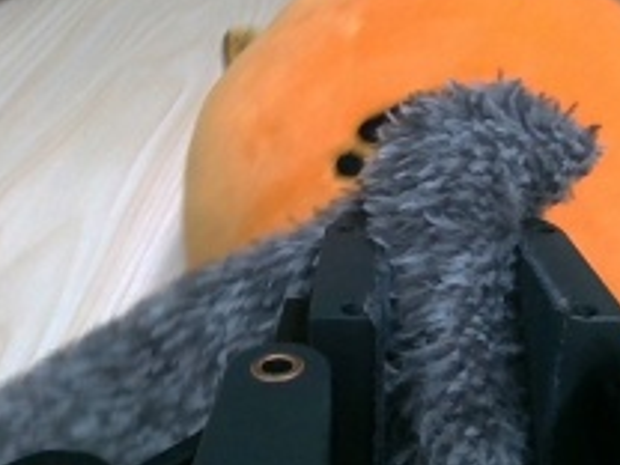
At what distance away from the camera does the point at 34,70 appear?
0.27m

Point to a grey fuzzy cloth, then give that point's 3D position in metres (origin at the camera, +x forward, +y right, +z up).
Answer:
(451, 222), at (0.095, 0.021, 0.002)

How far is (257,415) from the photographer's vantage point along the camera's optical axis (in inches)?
2.52

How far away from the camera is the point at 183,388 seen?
0.09m

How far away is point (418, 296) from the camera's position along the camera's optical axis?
8.9cm

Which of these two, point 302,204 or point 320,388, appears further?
point 302,204

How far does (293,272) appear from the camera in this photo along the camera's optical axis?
102mm

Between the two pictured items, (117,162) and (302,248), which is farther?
(117,162)

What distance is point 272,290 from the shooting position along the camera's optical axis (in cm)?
10.0

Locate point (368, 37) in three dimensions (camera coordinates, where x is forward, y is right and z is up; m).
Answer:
(0.145, 0.013, 0.044)

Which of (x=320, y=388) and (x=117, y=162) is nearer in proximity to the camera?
(x=320, y=388)

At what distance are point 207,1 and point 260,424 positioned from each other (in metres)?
0.27

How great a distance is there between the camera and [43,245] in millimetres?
217

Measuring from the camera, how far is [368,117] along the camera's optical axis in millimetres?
128

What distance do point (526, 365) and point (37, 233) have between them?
0.18m

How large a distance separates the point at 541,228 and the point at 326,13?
0.252 ft

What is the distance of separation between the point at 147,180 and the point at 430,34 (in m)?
0.13

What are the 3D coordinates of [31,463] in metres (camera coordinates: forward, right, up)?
(0.064, -0.026, -0.022)
